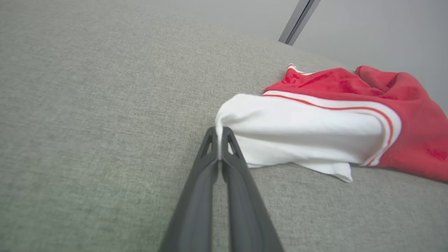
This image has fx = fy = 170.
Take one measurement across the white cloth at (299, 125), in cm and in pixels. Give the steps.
Actual span ≈ 4.5 cm
Edges: (294, 162), (303, 103)
Apparent span = √((303 - 294)² + (162 - 103)²) = 60 px
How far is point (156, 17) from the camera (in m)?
0.25
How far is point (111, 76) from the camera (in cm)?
14.3
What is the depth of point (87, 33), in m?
0.18
